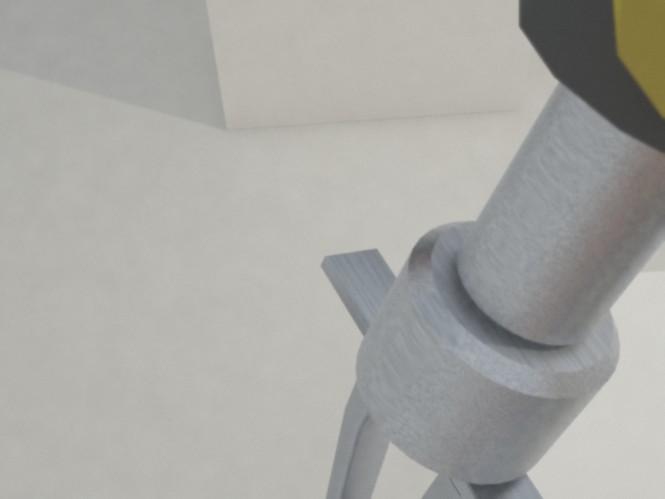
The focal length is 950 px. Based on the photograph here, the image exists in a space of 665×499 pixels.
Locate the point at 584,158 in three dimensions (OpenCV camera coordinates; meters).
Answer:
(0.057, -0.020, 0.213)

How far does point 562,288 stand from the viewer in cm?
23.3

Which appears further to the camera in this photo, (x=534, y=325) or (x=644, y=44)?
(x=534, y=325)

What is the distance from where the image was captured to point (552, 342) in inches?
9.69

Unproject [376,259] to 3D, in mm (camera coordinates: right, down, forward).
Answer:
(15, 3, 333)

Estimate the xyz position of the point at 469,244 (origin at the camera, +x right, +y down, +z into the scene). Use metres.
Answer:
(0.036, -0.001, 0.252)

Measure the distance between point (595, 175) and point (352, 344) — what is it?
4.703 feet

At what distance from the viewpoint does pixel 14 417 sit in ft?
5.150

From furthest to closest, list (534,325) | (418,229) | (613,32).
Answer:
1. (418,229)
2. (534,325)
3. (613,32)

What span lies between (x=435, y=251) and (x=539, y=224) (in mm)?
42

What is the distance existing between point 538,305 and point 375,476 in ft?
0.444

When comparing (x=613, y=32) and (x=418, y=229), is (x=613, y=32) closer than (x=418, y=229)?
Yes

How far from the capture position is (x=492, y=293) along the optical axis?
0.799 ft

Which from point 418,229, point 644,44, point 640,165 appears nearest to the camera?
point 644,44

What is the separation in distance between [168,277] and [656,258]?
0.884 m

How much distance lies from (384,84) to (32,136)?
0.701 metres

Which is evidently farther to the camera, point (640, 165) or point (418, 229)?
point (418, 229)

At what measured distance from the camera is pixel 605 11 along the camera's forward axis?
18.0 cm

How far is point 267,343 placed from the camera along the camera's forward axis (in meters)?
1.637

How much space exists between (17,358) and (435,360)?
1497mm

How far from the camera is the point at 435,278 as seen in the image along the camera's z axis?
25.5cm

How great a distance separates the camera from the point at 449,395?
0.824 feet

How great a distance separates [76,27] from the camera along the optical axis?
6.642 ft
